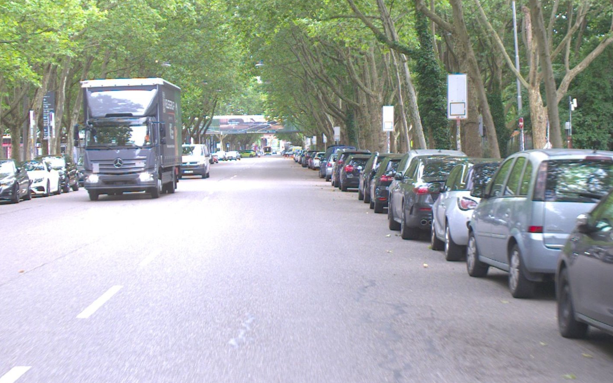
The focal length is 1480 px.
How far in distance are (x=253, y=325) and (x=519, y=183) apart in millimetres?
5310

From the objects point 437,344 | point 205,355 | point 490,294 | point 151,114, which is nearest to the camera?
point 205,355

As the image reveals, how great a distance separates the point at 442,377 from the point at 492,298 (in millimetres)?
5880

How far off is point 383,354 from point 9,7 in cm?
4838

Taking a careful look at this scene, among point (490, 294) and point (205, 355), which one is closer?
point (205, 355)

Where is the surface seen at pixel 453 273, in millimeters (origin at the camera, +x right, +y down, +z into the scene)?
(1884, 1053, 19138)

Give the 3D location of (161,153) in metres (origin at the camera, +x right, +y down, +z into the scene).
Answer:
(-4.59, -1.21, 46.72)

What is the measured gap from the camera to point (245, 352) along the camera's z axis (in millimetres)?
10976

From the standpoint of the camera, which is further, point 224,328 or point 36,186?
point 36,186

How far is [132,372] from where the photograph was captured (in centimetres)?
997

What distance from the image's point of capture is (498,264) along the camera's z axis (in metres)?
17.9

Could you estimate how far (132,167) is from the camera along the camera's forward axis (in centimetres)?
4673

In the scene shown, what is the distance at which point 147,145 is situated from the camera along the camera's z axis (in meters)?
46.7

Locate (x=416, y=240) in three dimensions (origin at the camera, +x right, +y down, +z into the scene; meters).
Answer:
(1.92, 0.86, 25.90)

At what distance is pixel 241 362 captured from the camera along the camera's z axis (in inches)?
418

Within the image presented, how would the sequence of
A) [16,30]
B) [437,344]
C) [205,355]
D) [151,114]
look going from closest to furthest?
[205,355], [437,344], [151,114], [16,30]

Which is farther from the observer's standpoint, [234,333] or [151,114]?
[151,114]

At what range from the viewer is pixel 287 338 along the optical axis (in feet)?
38.9

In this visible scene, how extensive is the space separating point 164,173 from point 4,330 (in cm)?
3435

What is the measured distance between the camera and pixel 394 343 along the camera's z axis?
11831mm

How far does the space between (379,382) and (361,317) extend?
3.85 metres

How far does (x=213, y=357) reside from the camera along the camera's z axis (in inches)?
428

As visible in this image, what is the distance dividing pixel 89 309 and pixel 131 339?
2356 millimetres
